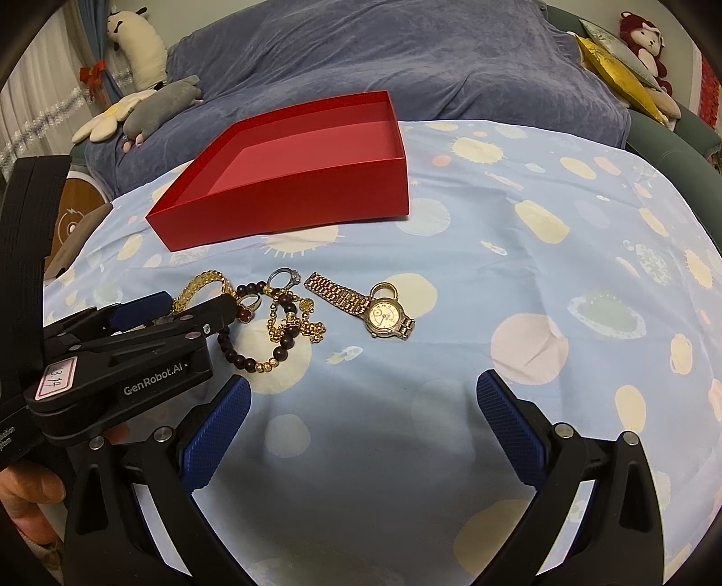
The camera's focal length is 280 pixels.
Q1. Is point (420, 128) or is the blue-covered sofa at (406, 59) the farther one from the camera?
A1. The blue-covered sofa at (406, 59).

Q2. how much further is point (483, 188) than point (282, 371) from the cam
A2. 7.0 cm.

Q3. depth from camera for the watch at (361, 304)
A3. 16.4 cm.

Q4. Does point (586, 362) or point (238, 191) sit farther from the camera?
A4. Point (238, 191).

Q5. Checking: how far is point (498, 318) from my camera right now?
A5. 14.6 cm.

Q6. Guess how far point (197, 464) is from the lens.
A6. 5.9 cm.

